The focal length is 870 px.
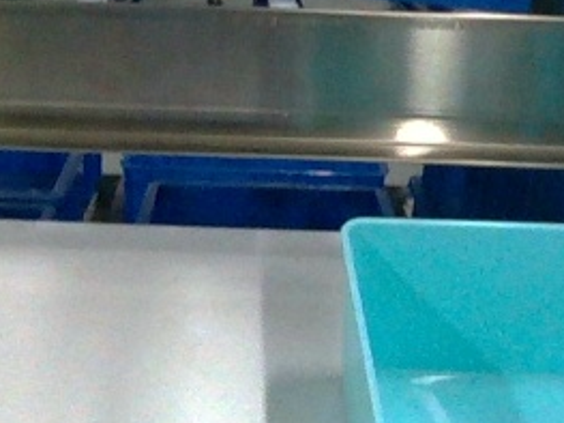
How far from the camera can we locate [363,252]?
46.8cm

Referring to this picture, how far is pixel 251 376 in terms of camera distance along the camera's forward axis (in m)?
0.511

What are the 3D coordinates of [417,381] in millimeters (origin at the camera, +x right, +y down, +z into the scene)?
(75, 95, 509)

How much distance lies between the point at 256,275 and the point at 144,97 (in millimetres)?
143

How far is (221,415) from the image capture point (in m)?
0.485

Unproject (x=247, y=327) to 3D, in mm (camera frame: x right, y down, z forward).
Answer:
(-22, 71, 549)

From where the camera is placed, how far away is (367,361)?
14.81 inches

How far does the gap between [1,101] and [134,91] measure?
8.7 cm

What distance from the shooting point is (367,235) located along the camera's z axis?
0.463m

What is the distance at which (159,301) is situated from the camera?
0.564 m

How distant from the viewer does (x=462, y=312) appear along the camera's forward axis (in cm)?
49.4

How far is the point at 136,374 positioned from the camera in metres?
0.507

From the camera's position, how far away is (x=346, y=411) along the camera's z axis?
492 millimetres

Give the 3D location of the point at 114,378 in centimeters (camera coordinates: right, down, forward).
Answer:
(-9.7, 9.5, 50.3)
